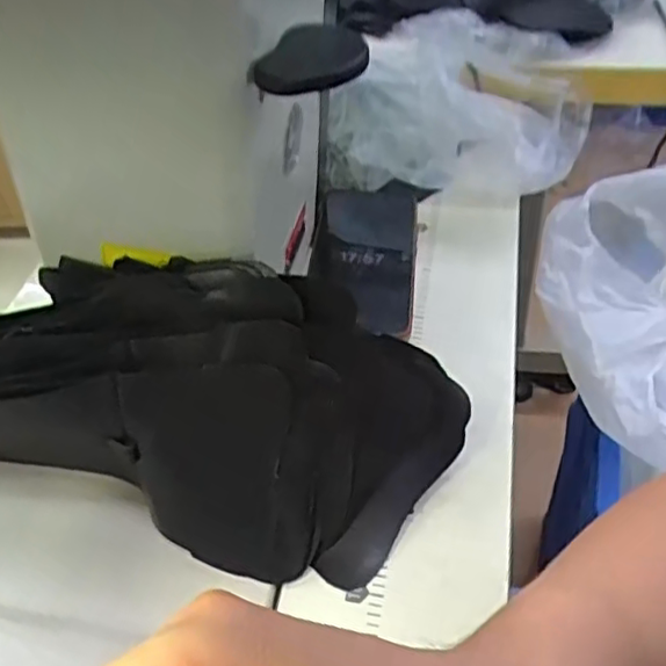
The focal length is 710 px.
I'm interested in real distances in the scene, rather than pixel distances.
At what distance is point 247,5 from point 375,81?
273mm

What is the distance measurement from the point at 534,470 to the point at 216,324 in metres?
0.930

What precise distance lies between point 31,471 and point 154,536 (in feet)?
0.272

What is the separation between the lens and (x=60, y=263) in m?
0.393

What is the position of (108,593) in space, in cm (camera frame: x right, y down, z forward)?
(-11.2, 13.0, 35.2)

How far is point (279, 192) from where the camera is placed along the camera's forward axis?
424 millimetres

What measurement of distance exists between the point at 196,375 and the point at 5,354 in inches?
3.60

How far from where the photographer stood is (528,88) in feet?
2.211

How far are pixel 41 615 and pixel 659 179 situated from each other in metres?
0.622

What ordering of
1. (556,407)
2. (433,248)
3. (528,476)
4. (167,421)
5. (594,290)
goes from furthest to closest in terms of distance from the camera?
(556,407), (528,476), (594,290), (433,248), (167,421)

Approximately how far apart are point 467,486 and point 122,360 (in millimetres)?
201

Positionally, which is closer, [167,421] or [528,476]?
[167,421]

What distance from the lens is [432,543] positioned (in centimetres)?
37.2

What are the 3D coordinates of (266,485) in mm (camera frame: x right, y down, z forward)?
(-34, 77, 359)

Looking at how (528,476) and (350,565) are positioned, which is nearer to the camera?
(350,565)

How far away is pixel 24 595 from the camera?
34.8 centimetres

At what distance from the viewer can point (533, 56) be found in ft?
2.292

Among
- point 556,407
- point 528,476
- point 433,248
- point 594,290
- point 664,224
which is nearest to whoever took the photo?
point 433,248

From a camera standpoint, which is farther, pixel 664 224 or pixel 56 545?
pixel 664 224

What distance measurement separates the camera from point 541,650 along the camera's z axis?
0.619 ft

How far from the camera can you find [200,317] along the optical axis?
347mm

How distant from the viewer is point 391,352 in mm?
382

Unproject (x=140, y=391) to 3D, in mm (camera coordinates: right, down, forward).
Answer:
(-92, 28, 339)
